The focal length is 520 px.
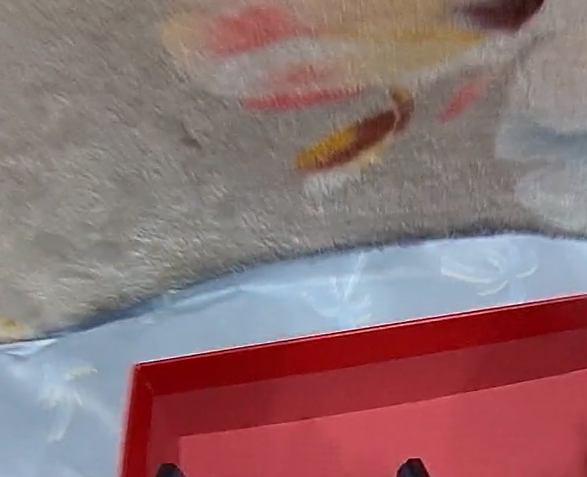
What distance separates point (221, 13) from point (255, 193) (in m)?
0.09

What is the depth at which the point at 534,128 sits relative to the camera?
8.54 inches

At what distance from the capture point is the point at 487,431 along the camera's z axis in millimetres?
183

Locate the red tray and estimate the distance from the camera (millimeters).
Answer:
[457, 329], 175 millimeters

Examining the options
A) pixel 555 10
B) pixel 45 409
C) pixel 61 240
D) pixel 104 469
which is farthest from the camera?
pixel 61 240

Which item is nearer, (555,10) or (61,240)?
(555,10)

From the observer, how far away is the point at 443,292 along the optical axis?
0.25 metres

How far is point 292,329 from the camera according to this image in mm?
255

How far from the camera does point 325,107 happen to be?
21.2cm

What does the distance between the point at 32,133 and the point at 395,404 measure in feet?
0.64

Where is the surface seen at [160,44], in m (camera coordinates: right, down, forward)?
(-0.051, -0.078, 0.189)

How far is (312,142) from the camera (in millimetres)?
224

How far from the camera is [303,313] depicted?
0.26m

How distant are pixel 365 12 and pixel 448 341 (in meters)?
0.13

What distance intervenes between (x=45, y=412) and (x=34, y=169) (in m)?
0.12

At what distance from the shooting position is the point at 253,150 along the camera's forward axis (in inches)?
8.91

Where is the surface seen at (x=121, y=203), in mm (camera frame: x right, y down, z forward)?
(-83, -19, 242)

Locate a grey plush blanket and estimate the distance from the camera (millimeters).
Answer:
(36, 43), 181 millimeters

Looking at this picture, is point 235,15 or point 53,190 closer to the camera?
point 235,15
